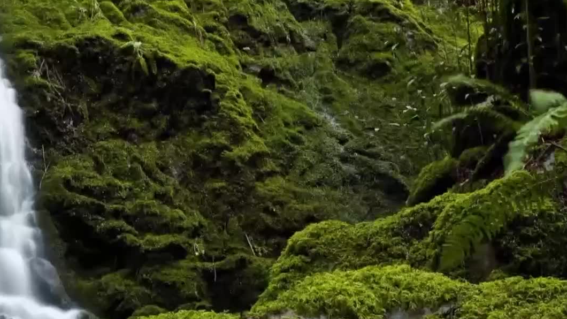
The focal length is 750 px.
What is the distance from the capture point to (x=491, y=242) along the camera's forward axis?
358cm

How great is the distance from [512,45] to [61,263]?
581 centimetres

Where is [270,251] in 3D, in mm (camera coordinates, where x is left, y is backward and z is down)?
(170, -9889, 1222)

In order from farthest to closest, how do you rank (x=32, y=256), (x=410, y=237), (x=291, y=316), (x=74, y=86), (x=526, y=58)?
1. (x=74, y=86)
2. (x=32, y=256)
3. (x=526, y=58)
4. (x=410, y=237)
5. (x=291, y=316)

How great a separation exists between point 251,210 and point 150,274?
1.93 metres

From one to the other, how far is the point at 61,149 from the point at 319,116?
446 centimetres

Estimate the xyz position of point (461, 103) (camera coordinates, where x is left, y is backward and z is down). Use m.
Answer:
(-1.39, -6.02, -0.44)

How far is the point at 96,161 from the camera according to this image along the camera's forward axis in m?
9.75

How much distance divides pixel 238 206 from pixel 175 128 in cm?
146

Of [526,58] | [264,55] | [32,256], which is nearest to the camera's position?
[526,58]

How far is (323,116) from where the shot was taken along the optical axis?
41.2 feet

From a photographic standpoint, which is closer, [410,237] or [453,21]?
[410,237]

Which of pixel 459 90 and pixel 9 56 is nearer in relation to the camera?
pixel 459 90

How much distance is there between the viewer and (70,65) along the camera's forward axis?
1029cm

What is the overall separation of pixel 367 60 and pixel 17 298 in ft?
26.4

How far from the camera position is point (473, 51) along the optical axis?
6.65m

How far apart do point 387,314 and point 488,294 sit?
38cm

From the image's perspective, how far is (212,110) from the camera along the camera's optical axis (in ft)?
35.4

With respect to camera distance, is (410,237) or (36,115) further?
(36,115)

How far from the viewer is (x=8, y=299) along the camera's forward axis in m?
7.95

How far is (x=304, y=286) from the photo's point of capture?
2.91 m

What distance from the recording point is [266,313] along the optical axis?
2.61 meters

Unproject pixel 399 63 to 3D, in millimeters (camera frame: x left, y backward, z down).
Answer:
(-2058, -13645, -1703)
